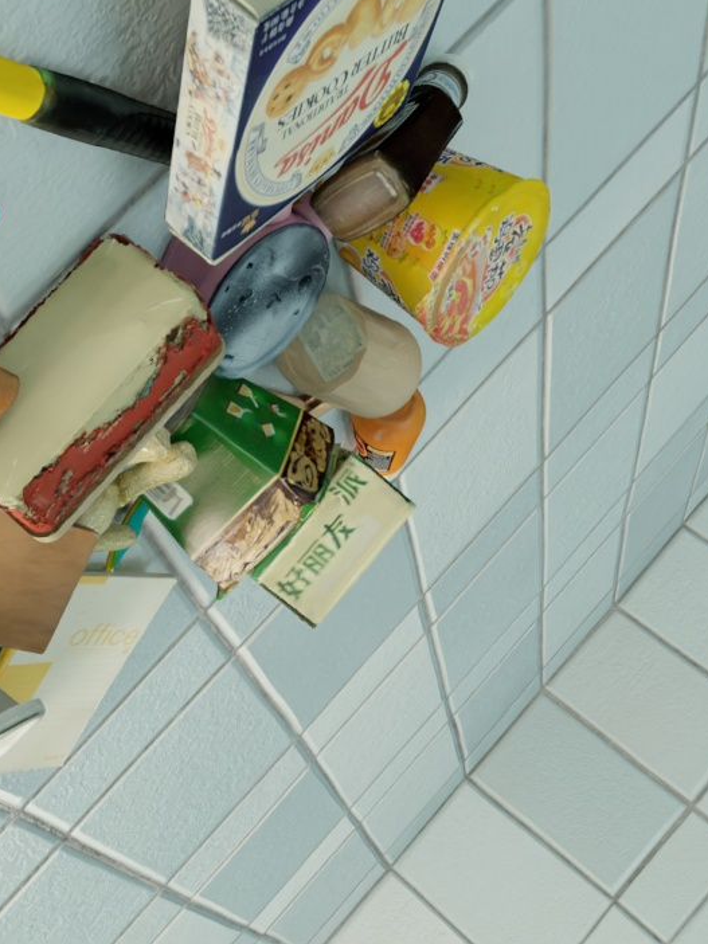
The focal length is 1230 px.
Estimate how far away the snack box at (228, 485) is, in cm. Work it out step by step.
Edges: (302, 403), (195, 564)
True span ≈ 13.4 cm
Apparent span = √((302 − 195)² + (564 − 403)²) = 193 px
Distance = focal length × true span ÷ apparent span = 1230 × 13.4 ÷ 193 = 85.4 cm
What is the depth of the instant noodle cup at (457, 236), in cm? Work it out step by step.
Edges: (543, 182), (416, 321)
True span ≈ 14.0 cm
Apparent span = √((543 − 416)² + (321 − 182)²) = 188 px
Distance = focal length × true span ÷ apparent span = 1230 × 14.0 ÷ 188 = 91.6 cm
